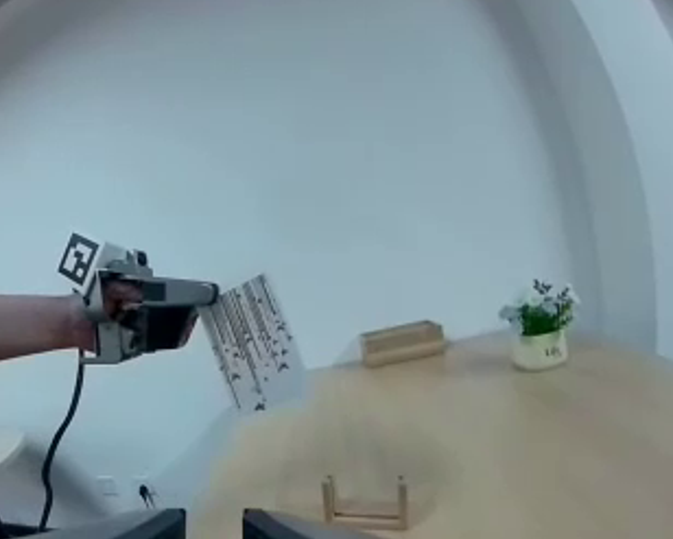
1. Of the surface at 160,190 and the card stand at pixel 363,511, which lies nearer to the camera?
card stand at pixel 363,511
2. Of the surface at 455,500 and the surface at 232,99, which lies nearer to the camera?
surface at 455,500
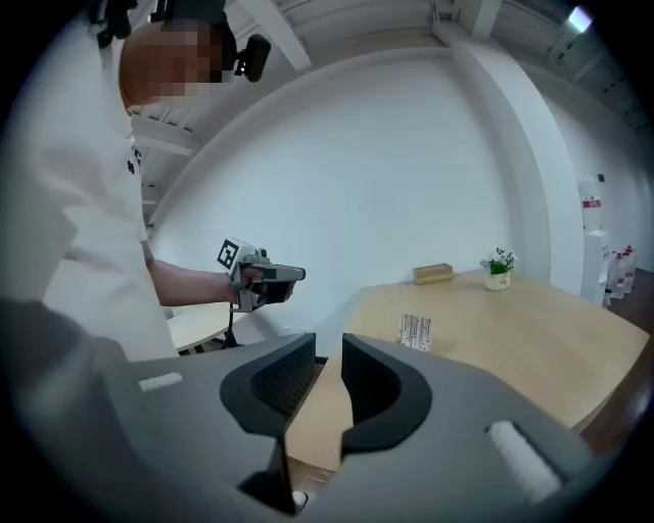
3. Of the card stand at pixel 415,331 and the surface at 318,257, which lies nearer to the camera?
card stand at pixel 415,331
